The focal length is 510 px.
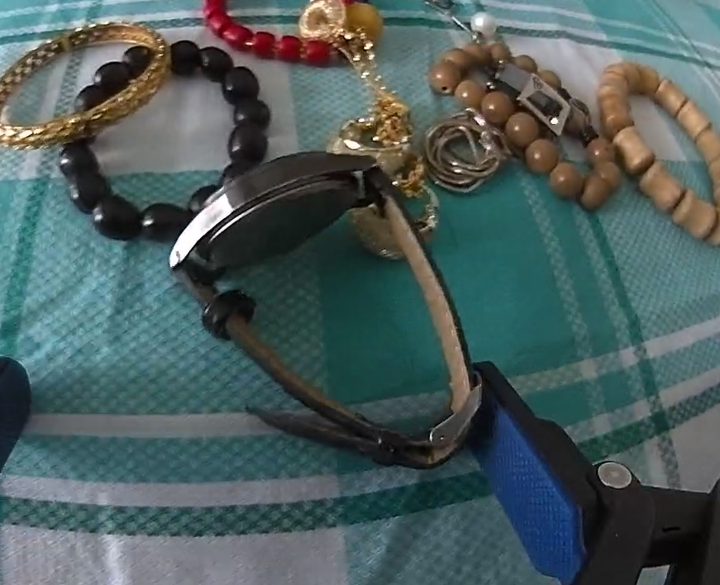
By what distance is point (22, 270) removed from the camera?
0.365ft

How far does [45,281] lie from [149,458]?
0.175 ft

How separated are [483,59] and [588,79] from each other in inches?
2.47

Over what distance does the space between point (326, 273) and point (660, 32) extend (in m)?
0.28

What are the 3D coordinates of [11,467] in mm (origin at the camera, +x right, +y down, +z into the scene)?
(-74, 43, 90)

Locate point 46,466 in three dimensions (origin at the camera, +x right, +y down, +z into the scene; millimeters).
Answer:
(-66, 41, 93)

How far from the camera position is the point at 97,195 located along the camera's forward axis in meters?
0.12

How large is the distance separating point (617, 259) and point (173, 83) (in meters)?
0.16

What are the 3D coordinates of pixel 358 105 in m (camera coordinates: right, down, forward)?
(0.001, -0.061, 0.162)

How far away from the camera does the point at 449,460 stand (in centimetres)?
11.4

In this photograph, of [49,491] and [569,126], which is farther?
[569,126]

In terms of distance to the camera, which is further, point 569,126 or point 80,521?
point 569,126

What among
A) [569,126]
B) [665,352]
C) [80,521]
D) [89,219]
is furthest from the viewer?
[569,126]

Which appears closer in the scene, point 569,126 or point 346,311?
point 346,311

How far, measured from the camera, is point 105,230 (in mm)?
117

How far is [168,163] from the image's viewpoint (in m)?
0.14

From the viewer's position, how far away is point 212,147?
142 mm

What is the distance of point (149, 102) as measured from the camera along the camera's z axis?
0.14 metres

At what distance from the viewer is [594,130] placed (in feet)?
0.60

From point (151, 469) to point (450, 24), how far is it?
0.660ft

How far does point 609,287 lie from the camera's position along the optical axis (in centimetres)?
14.8

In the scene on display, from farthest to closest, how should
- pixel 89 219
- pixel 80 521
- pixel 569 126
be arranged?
pixel 569 126 > pixel 89 219 > pixel 80 521

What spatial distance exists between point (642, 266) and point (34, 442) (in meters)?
0.18
